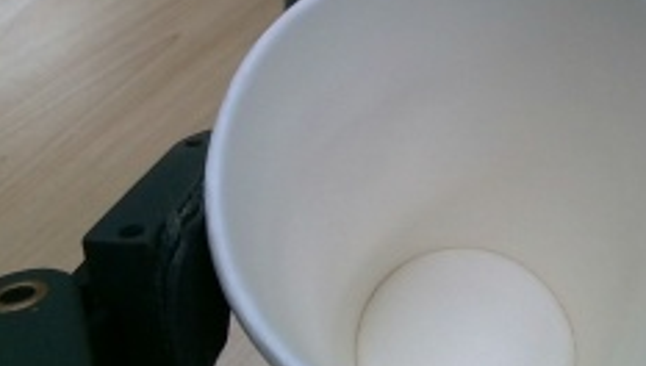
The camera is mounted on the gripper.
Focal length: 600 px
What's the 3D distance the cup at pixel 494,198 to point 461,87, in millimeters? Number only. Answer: 36
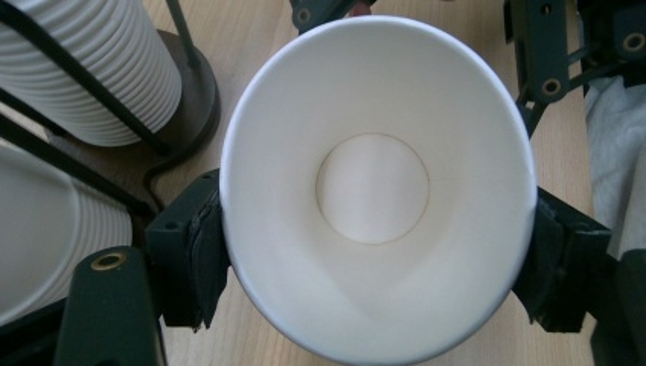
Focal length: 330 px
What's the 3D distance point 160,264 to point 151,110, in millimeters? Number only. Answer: 148
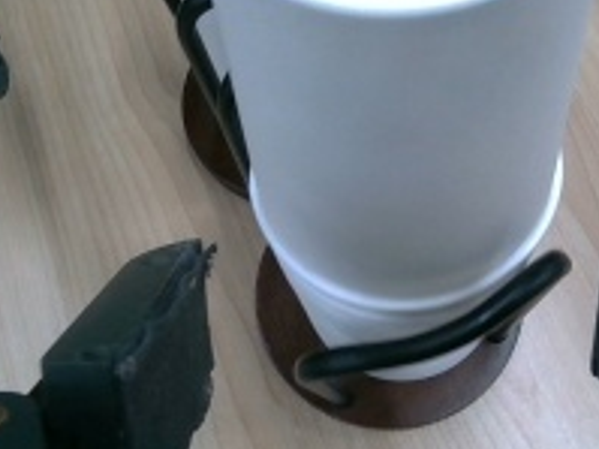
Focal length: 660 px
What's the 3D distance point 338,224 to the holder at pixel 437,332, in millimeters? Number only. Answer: 33
